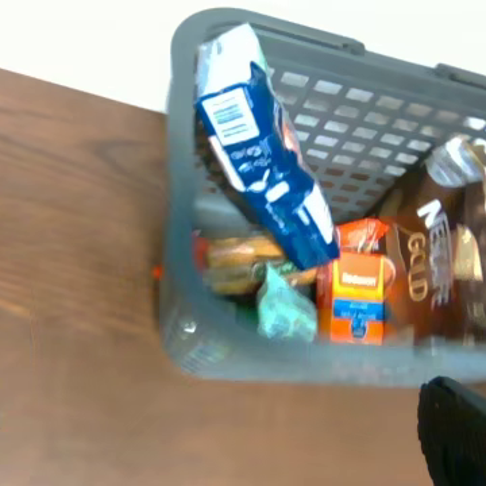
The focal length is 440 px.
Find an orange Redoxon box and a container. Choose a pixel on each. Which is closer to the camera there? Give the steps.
Orange Redoxon box: at (351, 278), depth ≈ 50.2 cm
Container: at (374, 105), depth ≈ 45.5 cm
Depths: 45.5 < 50.2
Answer: container
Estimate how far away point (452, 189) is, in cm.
46.3
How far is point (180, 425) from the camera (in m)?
0.472
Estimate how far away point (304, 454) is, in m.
0.496
